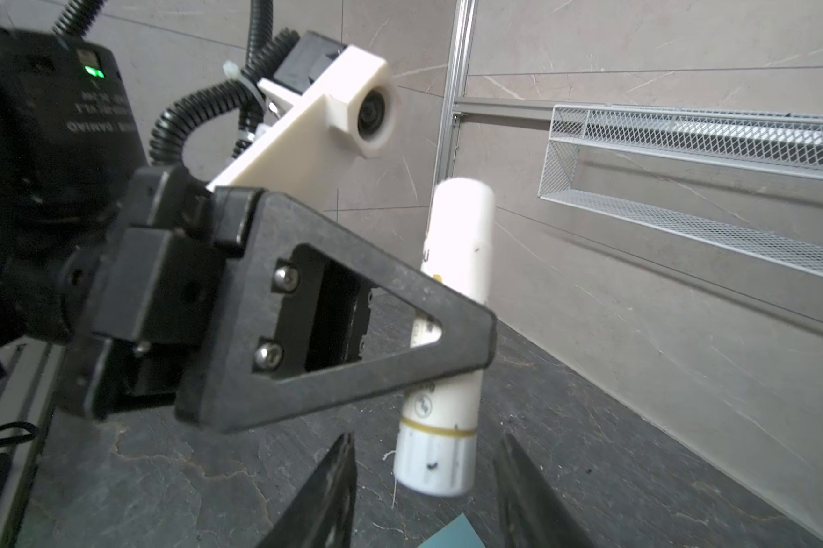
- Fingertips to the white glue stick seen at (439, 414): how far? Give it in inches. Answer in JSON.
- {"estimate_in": 0.4}
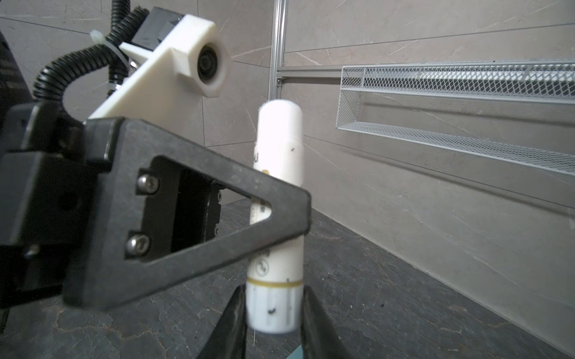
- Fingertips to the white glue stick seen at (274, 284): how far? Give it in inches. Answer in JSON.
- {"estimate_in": 0.8}
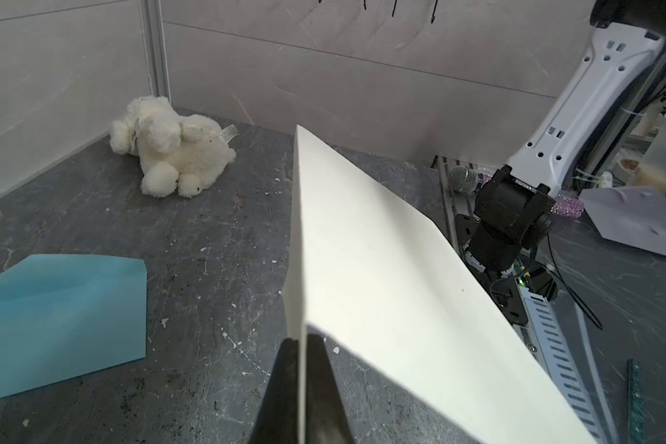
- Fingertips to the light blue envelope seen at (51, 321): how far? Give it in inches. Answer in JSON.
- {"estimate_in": 16.0}
